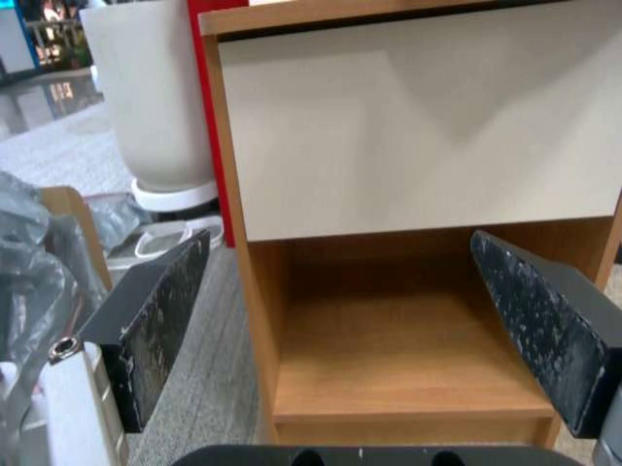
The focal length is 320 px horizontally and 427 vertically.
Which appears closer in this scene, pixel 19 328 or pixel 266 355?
pixel 266 355

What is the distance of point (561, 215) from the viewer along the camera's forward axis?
0.987ft

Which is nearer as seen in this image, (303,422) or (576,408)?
(576,408)

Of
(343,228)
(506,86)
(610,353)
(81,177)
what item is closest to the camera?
(610,353)

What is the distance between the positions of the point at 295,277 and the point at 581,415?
0.570 metres

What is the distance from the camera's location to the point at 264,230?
32.9 cm

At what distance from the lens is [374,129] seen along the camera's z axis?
283 millimetres

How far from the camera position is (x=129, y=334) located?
3.05 inches

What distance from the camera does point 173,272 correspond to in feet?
0.330

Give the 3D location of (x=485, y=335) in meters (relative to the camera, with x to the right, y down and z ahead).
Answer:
(0.276, 0.123, 0.495)

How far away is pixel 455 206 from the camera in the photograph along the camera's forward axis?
306 millimetres

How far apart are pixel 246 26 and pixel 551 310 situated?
9.58 inches

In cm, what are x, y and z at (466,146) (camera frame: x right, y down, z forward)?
(14.1, -5.8, 28.3)

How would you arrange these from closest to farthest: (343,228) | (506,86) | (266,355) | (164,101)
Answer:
(506,86) < (343,228) < (266,355) < (164,101)

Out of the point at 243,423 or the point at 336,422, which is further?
the point at 243,423

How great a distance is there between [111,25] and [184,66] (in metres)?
0.176

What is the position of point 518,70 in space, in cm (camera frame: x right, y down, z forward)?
(17.0, -9.9, 25.6)

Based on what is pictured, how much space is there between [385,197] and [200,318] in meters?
0.521

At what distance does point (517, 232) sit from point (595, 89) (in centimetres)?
26.3

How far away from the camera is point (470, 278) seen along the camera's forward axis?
59.5 centimetres

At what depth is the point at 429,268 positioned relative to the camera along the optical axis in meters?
0.627

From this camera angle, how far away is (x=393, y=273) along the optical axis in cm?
62.6

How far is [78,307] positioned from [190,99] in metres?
0.493
